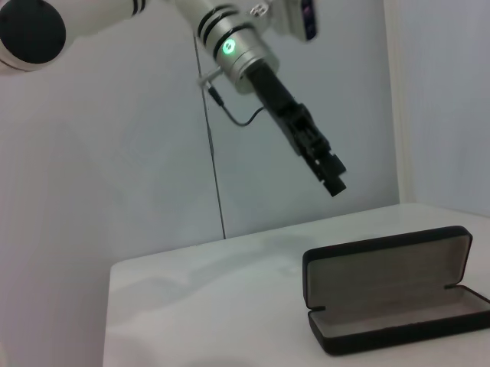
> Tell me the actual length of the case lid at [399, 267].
The span of the case lid at [399, 267] along its longest direction is 0.154 meters.
